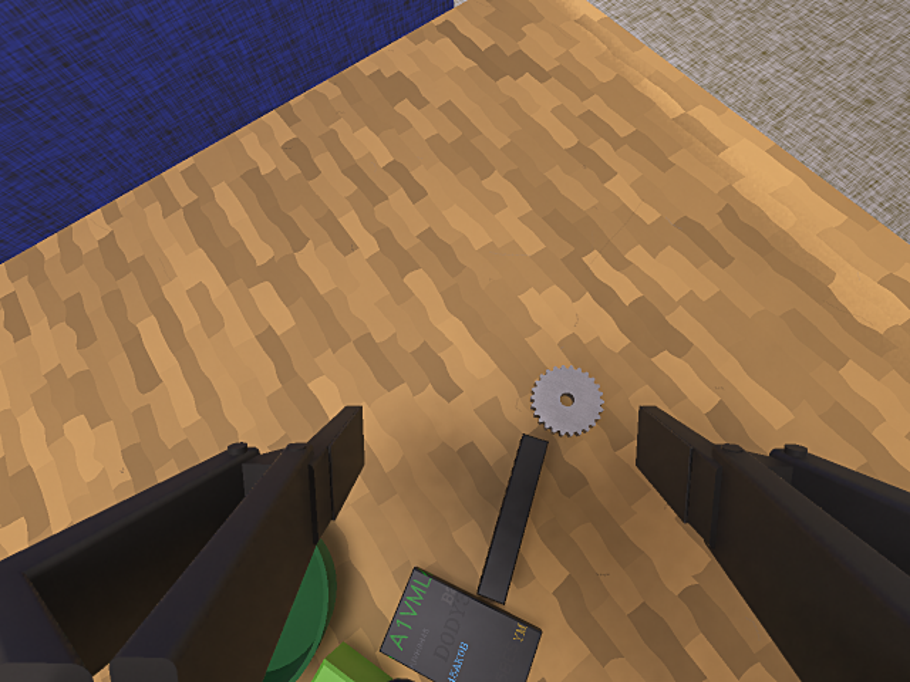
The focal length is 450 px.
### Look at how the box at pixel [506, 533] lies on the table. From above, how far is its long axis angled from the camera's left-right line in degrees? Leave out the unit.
71

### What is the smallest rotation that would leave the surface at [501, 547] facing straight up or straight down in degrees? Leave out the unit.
1

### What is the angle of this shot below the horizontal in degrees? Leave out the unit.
69

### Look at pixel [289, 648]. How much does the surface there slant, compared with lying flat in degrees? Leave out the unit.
0

